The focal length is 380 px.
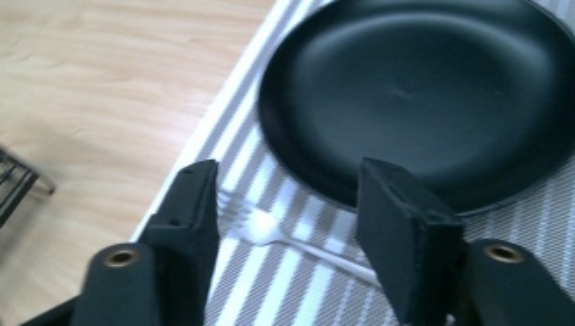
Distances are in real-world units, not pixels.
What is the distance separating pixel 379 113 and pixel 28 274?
0.296m

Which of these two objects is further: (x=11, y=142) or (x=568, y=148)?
(x=11, y=142)

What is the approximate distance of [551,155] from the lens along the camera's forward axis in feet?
0.752

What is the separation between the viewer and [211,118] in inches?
12.72

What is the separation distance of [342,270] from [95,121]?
26.9 cm

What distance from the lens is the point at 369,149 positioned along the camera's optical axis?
27.2 centimetres

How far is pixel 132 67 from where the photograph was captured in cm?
38.2

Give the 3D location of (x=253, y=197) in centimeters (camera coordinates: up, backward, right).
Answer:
(-2.5, -27.5, -2.5)

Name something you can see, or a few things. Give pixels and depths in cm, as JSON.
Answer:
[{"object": "fork", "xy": [272, 232], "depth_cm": 25.8}]

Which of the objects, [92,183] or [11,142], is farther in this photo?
[11,142]

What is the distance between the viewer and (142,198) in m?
0.294

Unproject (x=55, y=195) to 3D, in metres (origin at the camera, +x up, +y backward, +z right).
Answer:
(-0.028, -0.315, -0.203)

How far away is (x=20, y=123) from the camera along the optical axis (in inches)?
14.78

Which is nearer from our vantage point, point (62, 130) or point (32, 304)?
point (32, 304)

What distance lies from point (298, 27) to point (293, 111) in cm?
7.8

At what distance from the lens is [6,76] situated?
16.80 inches

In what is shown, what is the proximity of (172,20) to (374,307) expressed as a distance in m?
0.352

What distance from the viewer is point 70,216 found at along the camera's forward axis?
0.300 metres
